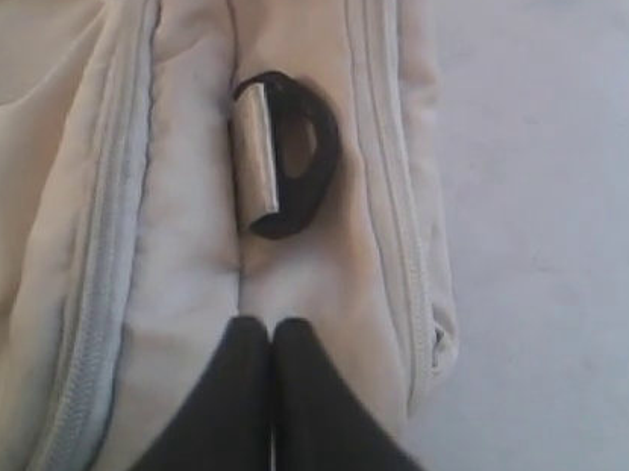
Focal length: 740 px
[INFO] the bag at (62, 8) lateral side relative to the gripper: left
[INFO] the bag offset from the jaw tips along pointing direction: 24.8 centimeters
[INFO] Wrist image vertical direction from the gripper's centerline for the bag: up
